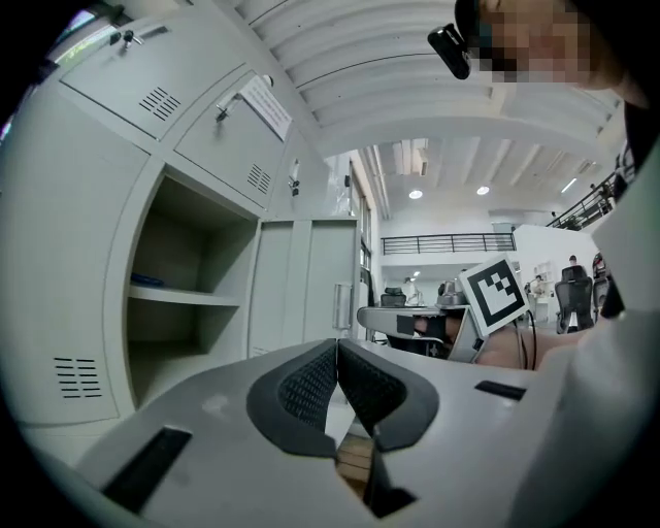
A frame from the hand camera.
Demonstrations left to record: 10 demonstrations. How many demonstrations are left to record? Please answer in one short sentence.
There are 10 demonstrations left to record.
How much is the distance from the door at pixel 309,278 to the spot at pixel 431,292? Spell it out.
six thousand one hundred thirty-seven millimetres
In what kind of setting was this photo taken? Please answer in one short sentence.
The photo was taken indoors, in a bright, office-like space with a high white ceiling.
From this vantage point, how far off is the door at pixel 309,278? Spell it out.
three hundred thirty-three millimetres
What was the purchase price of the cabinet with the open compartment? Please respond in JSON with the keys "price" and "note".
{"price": null, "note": "The purchase price cannot be determined from the photo."}
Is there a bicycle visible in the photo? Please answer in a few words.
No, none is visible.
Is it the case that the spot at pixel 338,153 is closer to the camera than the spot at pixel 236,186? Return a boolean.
false
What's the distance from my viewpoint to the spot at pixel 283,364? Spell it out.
sixty-seven millimetres
